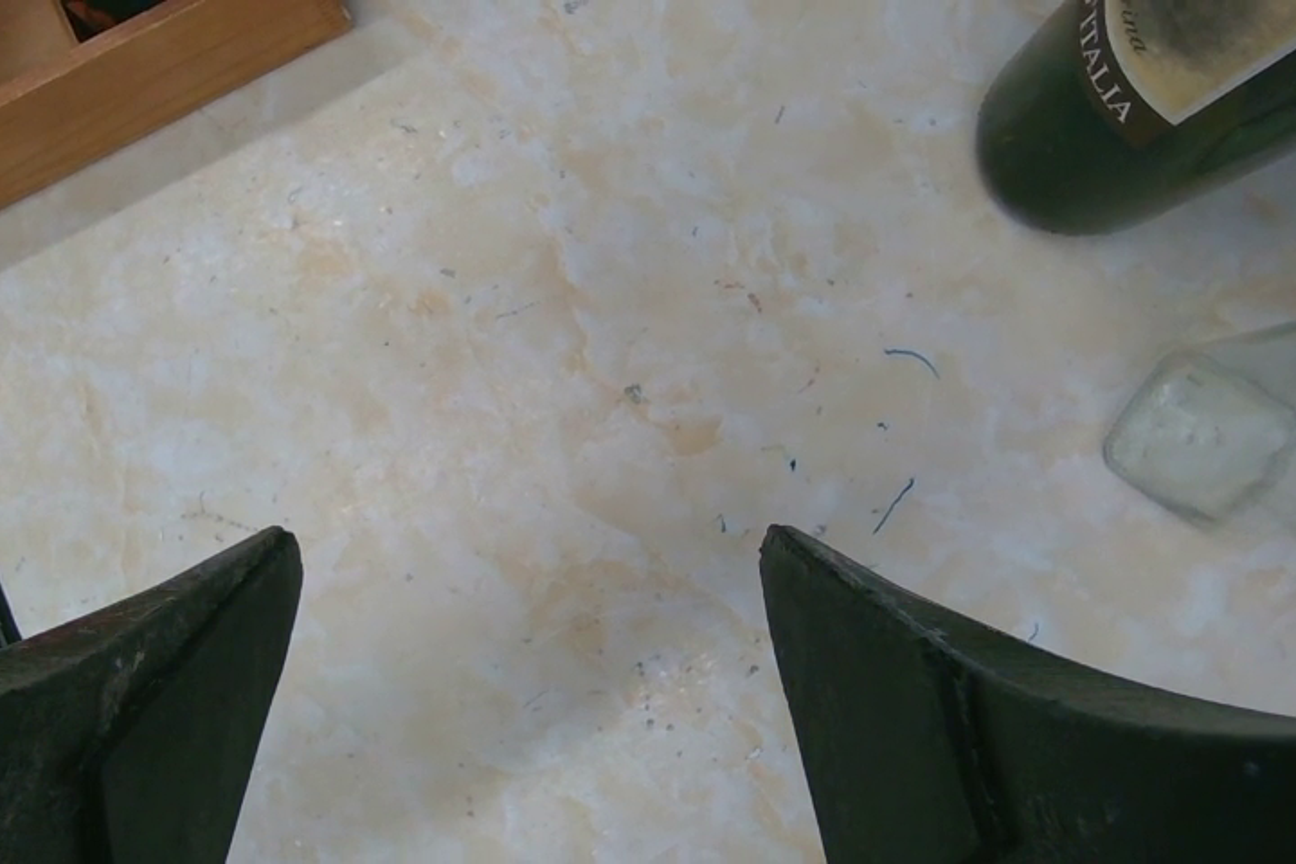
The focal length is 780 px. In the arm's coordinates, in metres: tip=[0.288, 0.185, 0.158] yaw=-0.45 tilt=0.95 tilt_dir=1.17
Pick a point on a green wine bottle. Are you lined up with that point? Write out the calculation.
Green wine bottle: at (1152, 94)
Spot straight below the gripper: (562, 523)
Error right in the image ≈ 0.156 m
Error up in the image ≈ 0.113 m
Image right, in the arm's axes = (cos(yaw), sin(yaw)) = (cos(-0.45), sin(-0.45)) = (0.900, -0.435)
Image up, in the arm's axes = (-sin(yaw), cos(yaw)) = (0.435, 0.900)
Move = error right * image right + error up * image up = 0.156 * (0.900, -0.435) + 0.113 * (0.435, 0.900) = (0.190, 0.034) m
Goal = tip + move = (0.288, 0.185) + (0.190, 0.034) = (0.478, 0.219) m
Distance to move = sqrt(0.190^2 + 0.034^2) = 0.193 m
Lined up (within 0.02 m)? 0.193 >= 0.02, so no
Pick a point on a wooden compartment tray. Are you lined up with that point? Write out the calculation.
Wooden compartment tray: at (13, 117)
Spot straight below the gripper: (562, 523)
Error right in the image ≈ -0.196 m
Error up in the image ≈ 0.143 m
Image right, in the arm's axes = (cos(yaw), sin(yaw)) = (cos(-0.45), sin(-0.45)) = (0.900, -0.435)
Image up, in the arm's axes = (-sin(yaw), cos(yaw)) = (0.435, 0.900)
Move = error right * image right + error up * image up = -0.196 * (0.900, -0.435) + 0.143 * (0.435, 0.900) = (-0.114, 0.214) m
Goal = tip + move = (0.288, 0.185) + (-0.114, 0.214) = (0.174, 0.399) m
Distance to move = sqrt((-0.114)^2 + 0.214^2) = 0.242 m
Lined up (within 0.02 m)? 0.242 >= 0.02, so no
